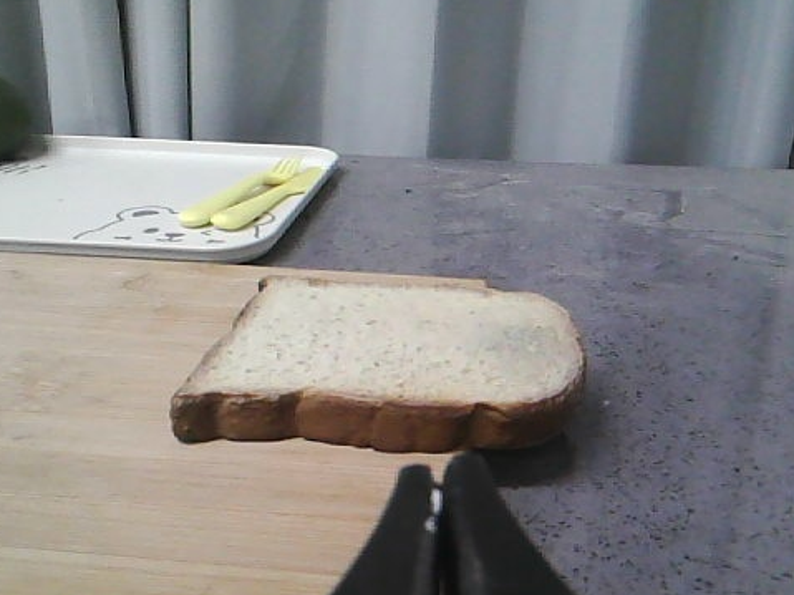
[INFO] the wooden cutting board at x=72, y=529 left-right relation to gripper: Left.
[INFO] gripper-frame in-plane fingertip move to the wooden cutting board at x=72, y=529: Left 0.106 m; down 0.072 m.
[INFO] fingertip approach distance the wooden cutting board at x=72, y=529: 0.096 m.
